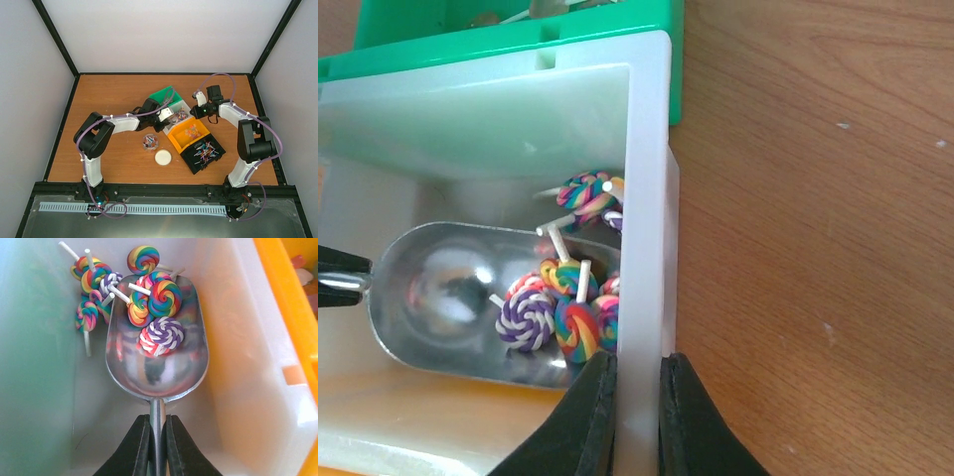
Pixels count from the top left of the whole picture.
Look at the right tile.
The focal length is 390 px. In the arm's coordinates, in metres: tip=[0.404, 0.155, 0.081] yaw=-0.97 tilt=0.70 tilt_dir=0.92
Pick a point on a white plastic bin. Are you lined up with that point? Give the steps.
White plastic bin: pixel (645, 199)
Where the gripper would land if lowered straight down: (640, 375)
Error right in the image ≈ 0.004 m
Error up in the image ≈ 0.041 m
Image right, in the arm's axes = (cos(yaw), sin(yaw)) = (cos(-0.97), sin(-0.97)) = (0.565, -0.825)
Image up, in the arm's axes = (-sin(yaw), cos(yaw)) = (0.825, 0.565)
Move = error right · image right + error up · image up = 0.004 · (0.565, -0.825) + 0.041 · (0.825, 0.565) = (0.036, 0.020) m
Target = tip + move = (0.404, 0.155) + (0.036, 0.020) = (0.440, 0.175) m
Distance to move = √(0.036² + 0.020²) = 0.041 m
Lined up (within 0.02 m)? 0.041 ≥ 0.02, so no
